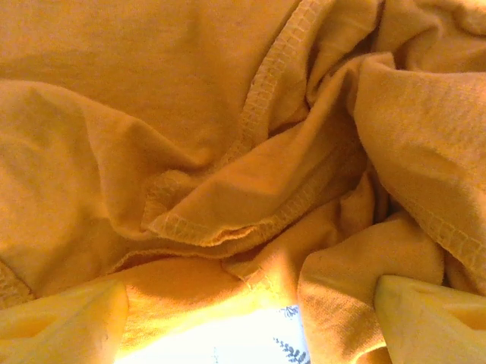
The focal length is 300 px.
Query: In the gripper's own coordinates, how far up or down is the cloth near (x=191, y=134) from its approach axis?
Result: up 39 millimeters
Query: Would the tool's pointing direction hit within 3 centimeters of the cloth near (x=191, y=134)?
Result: no
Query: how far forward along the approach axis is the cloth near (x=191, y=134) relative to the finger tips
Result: roughly 39 millimeters
